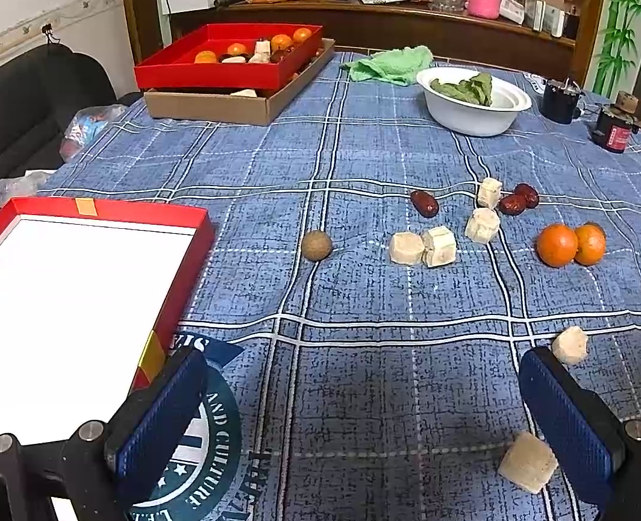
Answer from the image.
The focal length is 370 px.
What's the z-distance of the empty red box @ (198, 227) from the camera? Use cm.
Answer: 26.9 cm
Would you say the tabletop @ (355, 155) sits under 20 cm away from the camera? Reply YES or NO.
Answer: NO
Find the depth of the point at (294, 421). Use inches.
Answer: 7.7 in
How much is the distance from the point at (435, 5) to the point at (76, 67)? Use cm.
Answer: 115.6 cm
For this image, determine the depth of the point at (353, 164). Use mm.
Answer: 368 mm
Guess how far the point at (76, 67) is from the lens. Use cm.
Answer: 94.4 cm
